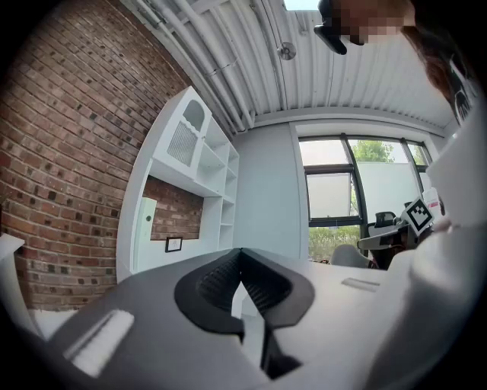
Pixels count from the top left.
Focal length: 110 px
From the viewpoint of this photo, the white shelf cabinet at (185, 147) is 661 millimeters away.
